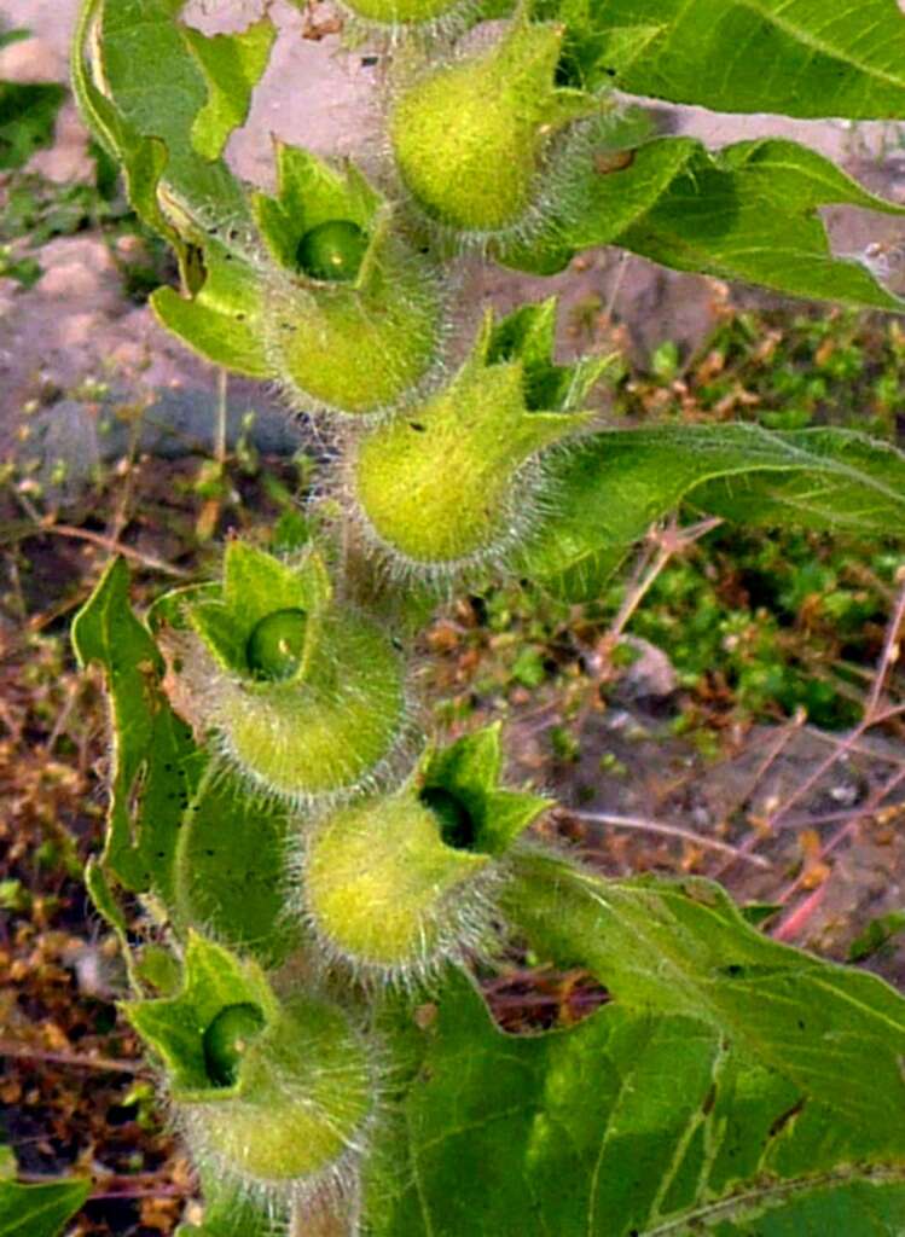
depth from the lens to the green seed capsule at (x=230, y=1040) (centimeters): 20
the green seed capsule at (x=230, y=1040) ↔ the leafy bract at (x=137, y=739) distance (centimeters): 4
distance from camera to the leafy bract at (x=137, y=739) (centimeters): 23
